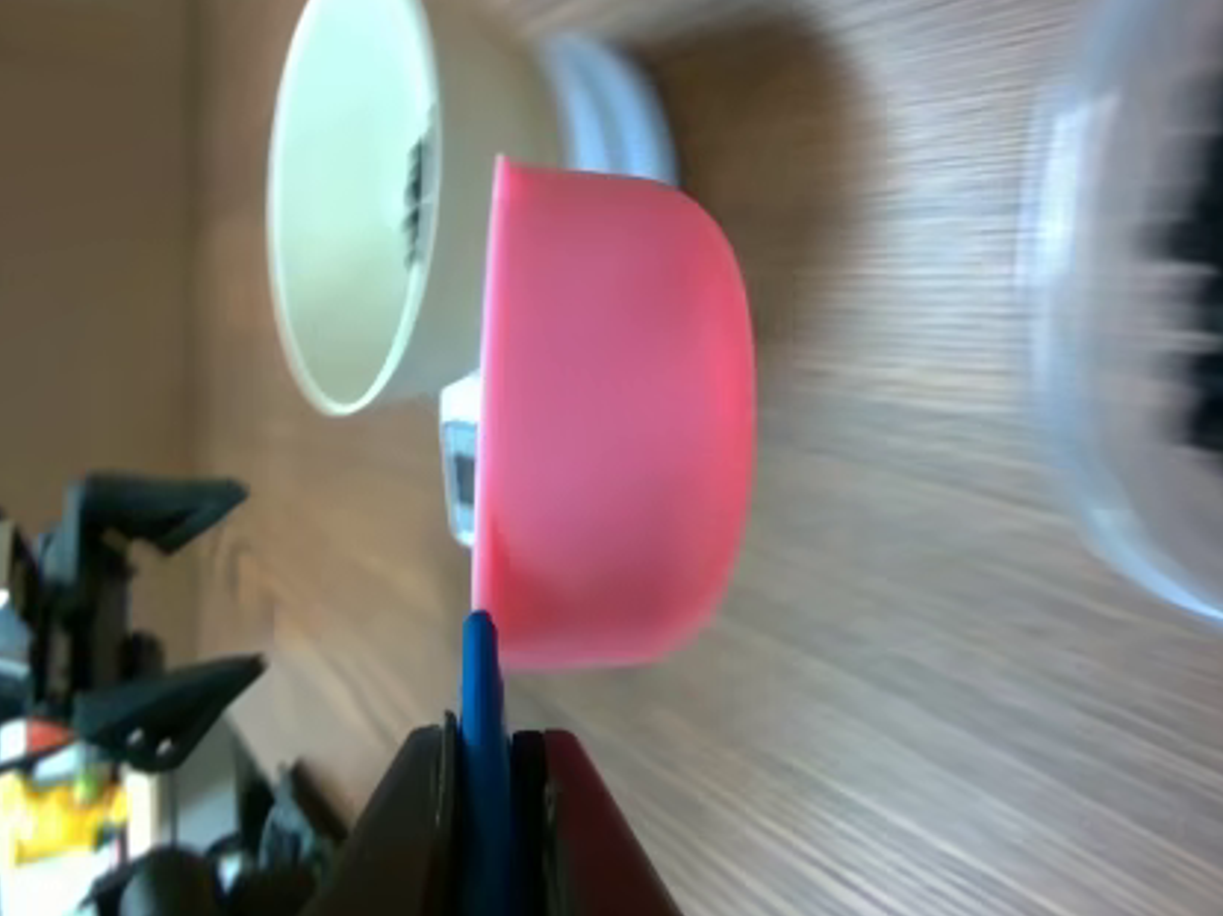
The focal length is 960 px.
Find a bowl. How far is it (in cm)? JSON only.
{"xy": [381, 122], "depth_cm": 42.6}
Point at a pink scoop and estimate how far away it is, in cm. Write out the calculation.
Location: (617, 322)
Edges: (609, 664), (623, 178)
Apparent size = √((623 − 609)² + (664 − 178)²) = 486 px
True size ≈ 6.4 cm
Distance from the camera = focal length × true size ÷ apparent size = 960 × 6.4 ÷ 486 = 12.6 cm
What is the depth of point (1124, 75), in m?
0.149
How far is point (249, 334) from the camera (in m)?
0.870
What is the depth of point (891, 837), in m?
0.276
